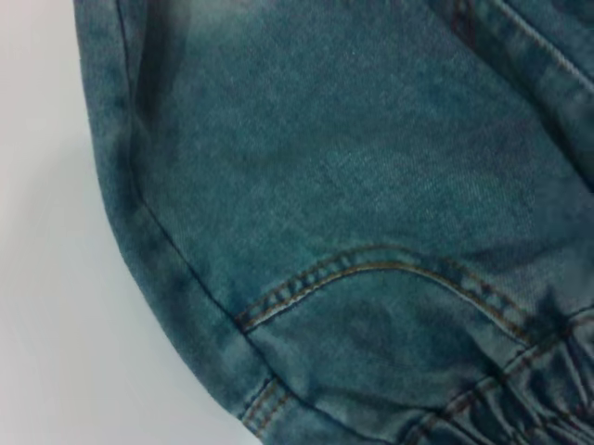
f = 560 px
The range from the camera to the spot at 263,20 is 0.263 m.
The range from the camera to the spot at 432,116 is 0.242 m.
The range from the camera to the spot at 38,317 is 0.272 m.
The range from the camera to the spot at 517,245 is 0.226 m.
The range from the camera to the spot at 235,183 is 0.258 m.
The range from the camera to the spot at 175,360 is 0.253 m.
